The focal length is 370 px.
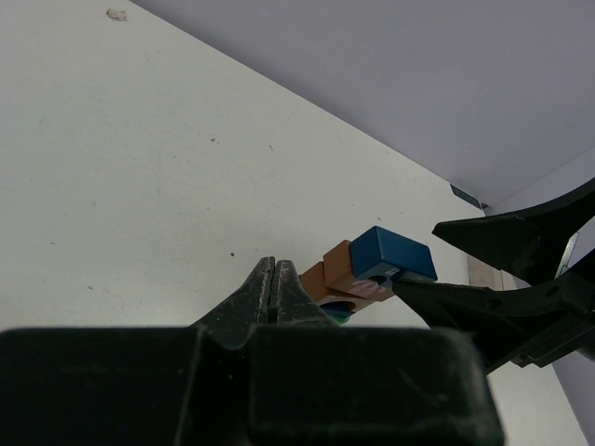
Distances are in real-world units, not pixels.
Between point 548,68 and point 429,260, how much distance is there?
0.569 meters

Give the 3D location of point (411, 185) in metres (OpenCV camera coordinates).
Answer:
(0.236, -0.081, 0.713)

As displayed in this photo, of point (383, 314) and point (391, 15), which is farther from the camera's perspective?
point (391, 15)

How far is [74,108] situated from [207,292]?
0.761 ft

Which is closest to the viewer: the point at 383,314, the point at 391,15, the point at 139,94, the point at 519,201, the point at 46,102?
the point at 46,102

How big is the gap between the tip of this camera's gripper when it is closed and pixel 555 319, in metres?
0.140

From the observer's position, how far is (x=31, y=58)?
371 millimetres

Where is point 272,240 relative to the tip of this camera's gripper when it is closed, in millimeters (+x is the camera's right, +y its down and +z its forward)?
(-15, -1, 278)

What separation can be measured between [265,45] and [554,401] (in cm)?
74.5

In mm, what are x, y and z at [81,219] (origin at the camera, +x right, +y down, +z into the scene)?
(-181, -6, 313)

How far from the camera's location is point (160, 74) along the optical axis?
0.468 meters

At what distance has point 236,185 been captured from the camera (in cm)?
44.1

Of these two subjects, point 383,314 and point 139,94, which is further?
point 383,314

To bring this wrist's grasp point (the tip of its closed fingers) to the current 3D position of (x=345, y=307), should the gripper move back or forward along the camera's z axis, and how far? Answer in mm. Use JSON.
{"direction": "forward", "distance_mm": 170}

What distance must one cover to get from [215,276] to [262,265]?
23.7 cm

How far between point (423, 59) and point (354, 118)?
15.4cm

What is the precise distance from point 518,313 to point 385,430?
190 mm

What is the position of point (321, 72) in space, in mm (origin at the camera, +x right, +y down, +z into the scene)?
(53, -264, 622)

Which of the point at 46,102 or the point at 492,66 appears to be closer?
the point at 46,102

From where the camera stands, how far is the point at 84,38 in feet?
1.400

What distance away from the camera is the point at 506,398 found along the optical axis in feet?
1.716

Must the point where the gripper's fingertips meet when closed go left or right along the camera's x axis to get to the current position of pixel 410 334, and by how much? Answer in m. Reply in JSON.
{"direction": "right", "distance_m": 0.017}

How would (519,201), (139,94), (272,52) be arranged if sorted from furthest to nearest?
1. (519,201)
2. (272,52)
3. (139,94)

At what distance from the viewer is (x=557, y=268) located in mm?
247

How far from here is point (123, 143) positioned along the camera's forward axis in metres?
0.379

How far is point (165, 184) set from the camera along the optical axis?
38.3cm

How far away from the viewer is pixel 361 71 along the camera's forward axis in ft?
2.037
